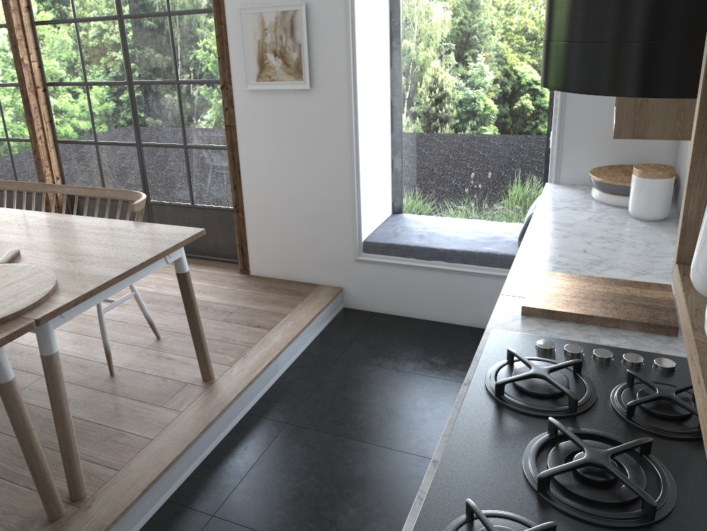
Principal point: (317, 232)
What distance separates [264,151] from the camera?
3.80 meters

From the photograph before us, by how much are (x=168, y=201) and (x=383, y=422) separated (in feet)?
7.99

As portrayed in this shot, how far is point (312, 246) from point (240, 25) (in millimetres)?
1399

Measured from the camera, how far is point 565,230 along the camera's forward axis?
2.45 m

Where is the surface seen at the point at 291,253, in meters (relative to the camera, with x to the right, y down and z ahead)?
(-0.18, 0.13, 3.96)

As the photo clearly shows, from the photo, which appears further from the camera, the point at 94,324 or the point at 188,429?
the point at 94,324

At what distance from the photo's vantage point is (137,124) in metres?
4.33

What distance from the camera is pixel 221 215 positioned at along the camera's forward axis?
4.28m

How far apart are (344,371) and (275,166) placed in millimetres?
1351

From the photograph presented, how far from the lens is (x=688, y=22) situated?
0.75 m

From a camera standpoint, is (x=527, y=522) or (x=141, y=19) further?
(x=141, y=19)

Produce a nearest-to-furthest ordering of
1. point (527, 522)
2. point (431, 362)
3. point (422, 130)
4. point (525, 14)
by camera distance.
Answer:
point (527, 522) < point (431, 362) < point (525, 14) < point (422, 130)

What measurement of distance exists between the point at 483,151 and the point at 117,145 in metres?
2.60

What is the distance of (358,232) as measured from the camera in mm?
3709

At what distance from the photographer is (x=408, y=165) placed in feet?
13.3

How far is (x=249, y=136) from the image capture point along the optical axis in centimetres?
381

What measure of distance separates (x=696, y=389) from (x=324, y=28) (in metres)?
3.26

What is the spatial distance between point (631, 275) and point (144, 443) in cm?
195

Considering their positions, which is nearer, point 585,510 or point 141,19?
point 585,510

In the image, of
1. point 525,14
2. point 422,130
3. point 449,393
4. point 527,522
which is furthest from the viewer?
point 422,130

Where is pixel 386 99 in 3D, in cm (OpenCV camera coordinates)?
(43, -84, 388)

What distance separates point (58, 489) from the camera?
2.28 metres

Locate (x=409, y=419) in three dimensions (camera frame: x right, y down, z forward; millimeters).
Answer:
(417, 851, 2786)
